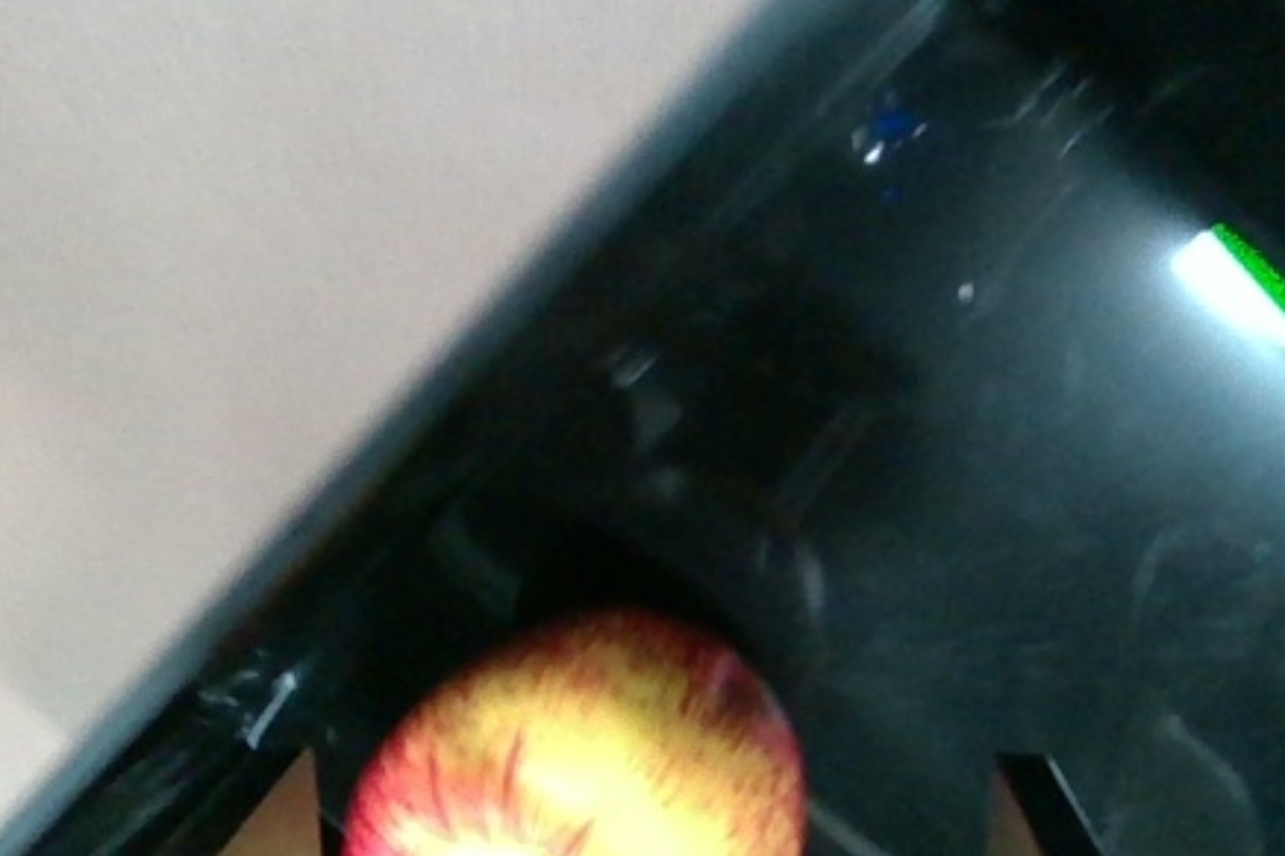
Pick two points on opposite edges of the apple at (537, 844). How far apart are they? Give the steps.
True size ≈ 7.4 cm
Edge pixels: (345, 844), (804, 844)
Size in the image = 804 - 345 = 459 px
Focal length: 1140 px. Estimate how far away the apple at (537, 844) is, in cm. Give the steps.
Distance = focal length * true size / size in the image = 1140 * 7.4 / 459 = 18.4 cm
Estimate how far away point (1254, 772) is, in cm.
21.9
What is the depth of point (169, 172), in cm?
22.4
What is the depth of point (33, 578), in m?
0.254
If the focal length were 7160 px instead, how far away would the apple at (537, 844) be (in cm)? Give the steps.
Distance = focal length * true size / size in the image = 7160 * 7.4 / 459 = 115.4 cm
